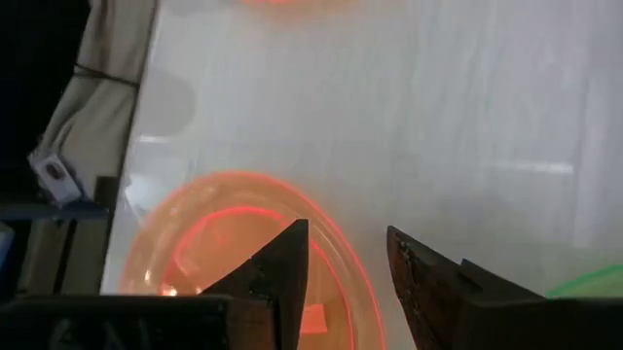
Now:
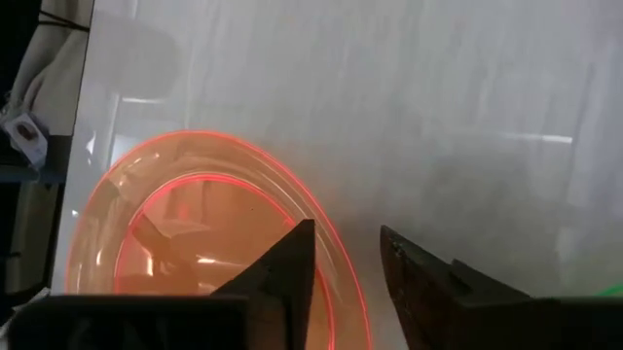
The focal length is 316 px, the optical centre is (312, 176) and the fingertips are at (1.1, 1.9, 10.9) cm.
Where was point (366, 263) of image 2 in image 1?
[379, 275]
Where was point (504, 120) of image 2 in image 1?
[497, 151]
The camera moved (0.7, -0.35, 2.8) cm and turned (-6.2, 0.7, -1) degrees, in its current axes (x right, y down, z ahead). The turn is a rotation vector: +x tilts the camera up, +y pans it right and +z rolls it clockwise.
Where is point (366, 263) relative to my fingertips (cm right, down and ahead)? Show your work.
Match in image 1: (379, 275)
Lens distortion: small
Corrected for the turn = (379, 275) rotated by (6.2, -0.7, 1) degrees = (372, 239)
Shift in y = 239 - 263 = -24 px
Pixels from centre = 239 - 176 = 63 px
Depth = (focal length * move down - pixels from centre * move ahead) / shift = (316 * (-0.35) - 63 * 2.8) / (-24) = (-110.6 - 176.4) / (-24) = -287 / (-24) = 12.0 cm
Right of the camera = (x - centre x) * depth / focal length = (366 - 312) * 12.0 / 316 = 2.1 cm
Down from the camera = (y - centre y) * depth / focal length = (263 - 176) * 12.0 / 316 = 3.3 cm
From the fingertips = (right, down, depth) - fingertips = (2.1, 3.3, 12.0) - (1.1, 1.9, 10.9) = (1.0, 1.4, 1.1) cm
Would the fingertips close on that exact spot? maybe
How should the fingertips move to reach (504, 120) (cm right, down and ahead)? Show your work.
Match in image 1: (497, 151)
Lens distortion: small
Corrected for the turn = (497, 151) rotated by (6.2, -0.7, 1) degrees = (495, 120)
Shift in x = 495 - 504 = -9 px, too small to triangulate
Estimated depth: about 9.9 cm
Right of the camera = (x - centre x) * depth / focal length = (504 - 312) * 9.9 / 316 = 6.0 cm
Down from the camera = (y - centre y) * depth / focal length = (120 - 176) * 9.9 / 316 = -1.8 cm
From the fingertips = (right, down, depth) - fingertips = (6.0, -1.8, 9.9) - (1.1, 1.9, 10.9) = (4.9, -3.7, -1.0) cm
Would the fingertips close on that exact spot? no
